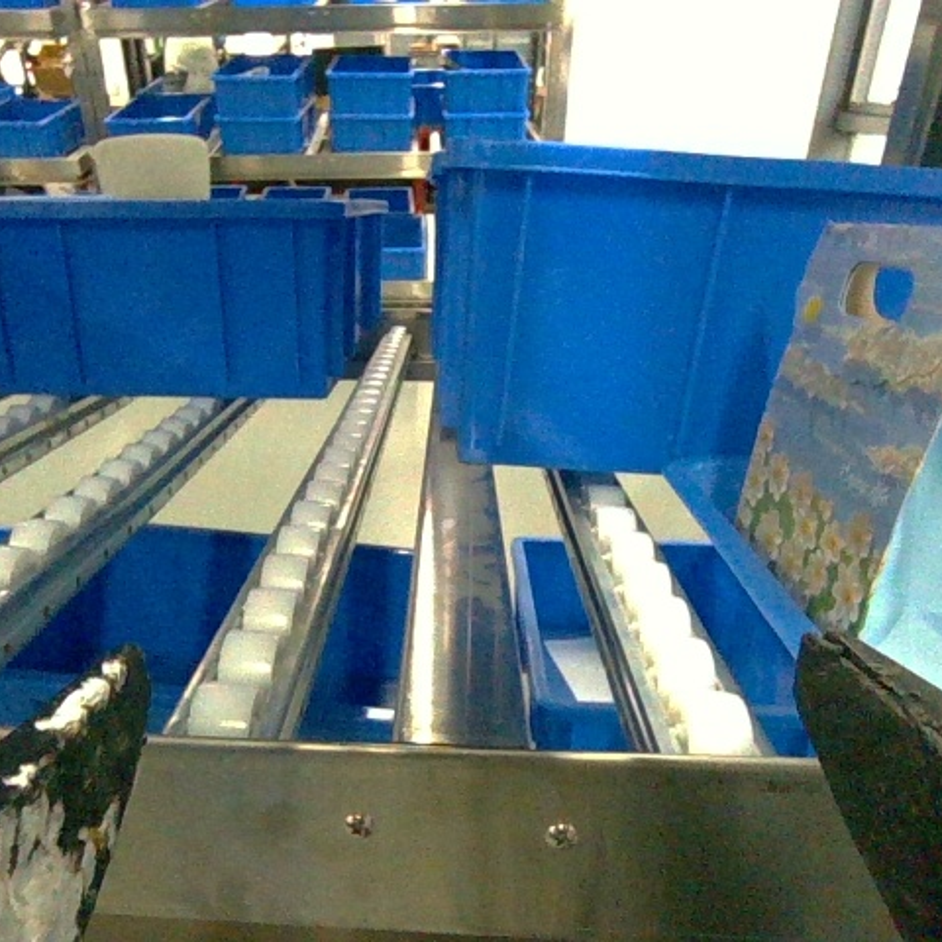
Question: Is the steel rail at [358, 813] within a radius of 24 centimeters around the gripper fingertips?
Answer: yes

